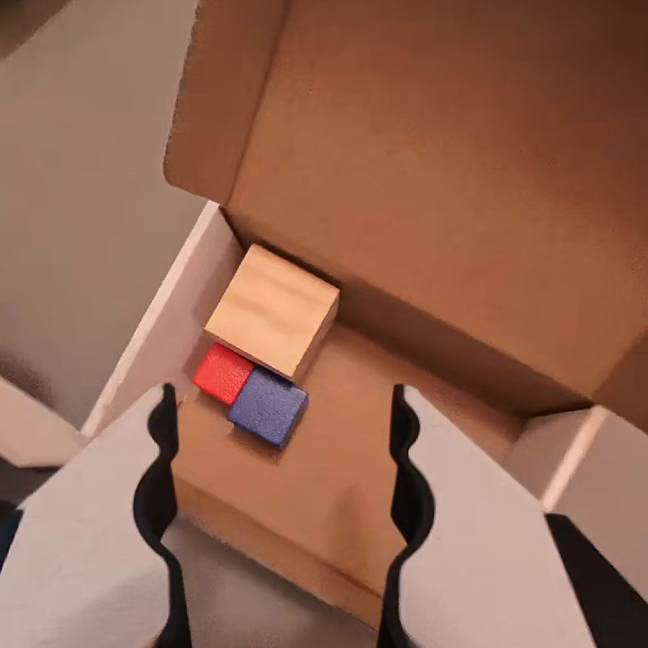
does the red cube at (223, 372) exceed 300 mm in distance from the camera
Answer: No.
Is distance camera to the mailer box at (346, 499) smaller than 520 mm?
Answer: Yes.
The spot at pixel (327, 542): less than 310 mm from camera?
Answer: Yes.
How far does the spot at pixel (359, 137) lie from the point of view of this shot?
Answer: That's 190 mm.
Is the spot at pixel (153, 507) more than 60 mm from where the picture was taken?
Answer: Yes.
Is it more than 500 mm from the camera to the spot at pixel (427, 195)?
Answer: No.
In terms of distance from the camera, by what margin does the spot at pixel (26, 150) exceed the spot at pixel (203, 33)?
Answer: About 107 mm further away.
